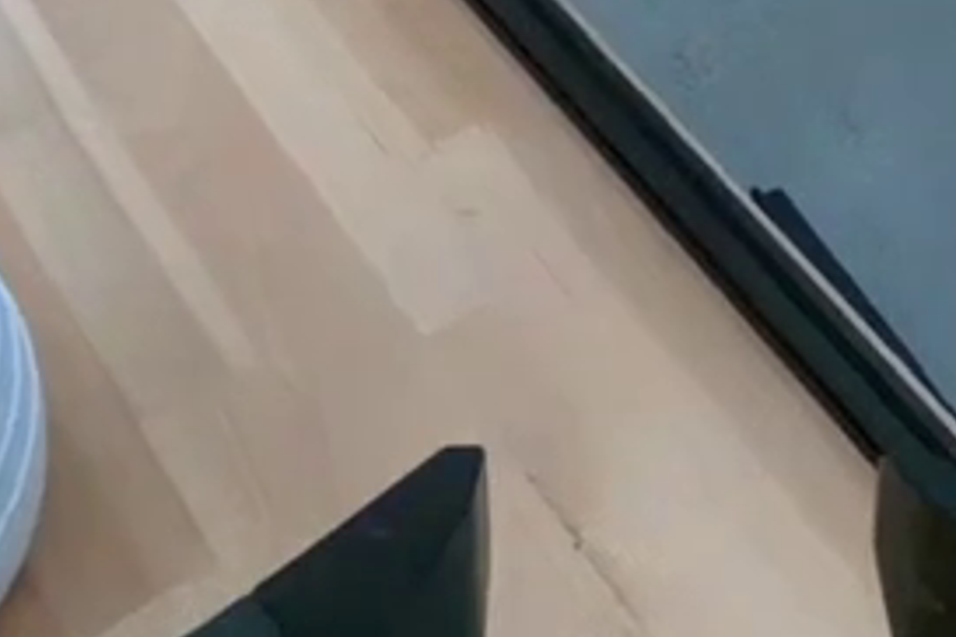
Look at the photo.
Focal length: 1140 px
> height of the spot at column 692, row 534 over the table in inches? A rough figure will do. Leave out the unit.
0
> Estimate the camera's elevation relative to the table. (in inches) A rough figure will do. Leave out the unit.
13
